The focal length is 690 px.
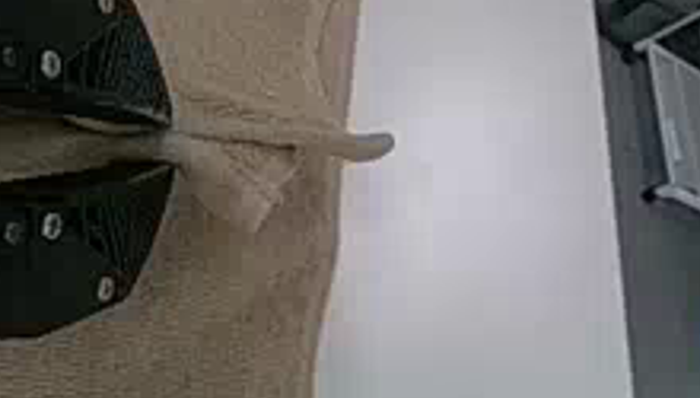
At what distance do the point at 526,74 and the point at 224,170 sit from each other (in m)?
0.26

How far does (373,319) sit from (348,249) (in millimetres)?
33

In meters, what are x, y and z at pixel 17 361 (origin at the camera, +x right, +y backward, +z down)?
(-0.103, -0.229, 0.050)

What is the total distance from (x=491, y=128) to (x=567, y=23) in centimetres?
14.3

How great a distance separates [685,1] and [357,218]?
251.2cm

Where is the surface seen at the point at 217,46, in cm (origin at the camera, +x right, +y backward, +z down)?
(-5.7, -30.3, -6.7)

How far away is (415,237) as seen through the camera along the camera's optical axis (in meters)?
0.34

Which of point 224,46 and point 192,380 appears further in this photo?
point 224,46

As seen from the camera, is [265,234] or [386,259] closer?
[265,234]

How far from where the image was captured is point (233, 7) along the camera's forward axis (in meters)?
0.32

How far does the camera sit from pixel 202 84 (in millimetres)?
288

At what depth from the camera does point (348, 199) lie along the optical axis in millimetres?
332

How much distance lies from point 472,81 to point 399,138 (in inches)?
3.07

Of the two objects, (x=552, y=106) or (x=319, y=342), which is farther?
(x=552, y=106)

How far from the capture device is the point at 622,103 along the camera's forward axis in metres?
2.00

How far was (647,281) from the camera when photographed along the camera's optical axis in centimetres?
174.3

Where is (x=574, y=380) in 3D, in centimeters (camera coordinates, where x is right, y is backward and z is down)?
(11.7, -36.0, 9.4)

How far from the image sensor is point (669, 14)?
231.8 centimetres

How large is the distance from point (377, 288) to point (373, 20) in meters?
0.16

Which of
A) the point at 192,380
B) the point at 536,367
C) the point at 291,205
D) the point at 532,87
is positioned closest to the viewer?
the point at 192,380

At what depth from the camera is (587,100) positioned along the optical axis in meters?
0.46

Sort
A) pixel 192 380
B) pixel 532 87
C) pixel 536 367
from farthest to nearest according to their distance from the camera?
pixel 532 87
pixel 536 367
pixel 192 380

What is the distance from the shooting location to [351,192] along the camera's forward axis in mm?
334
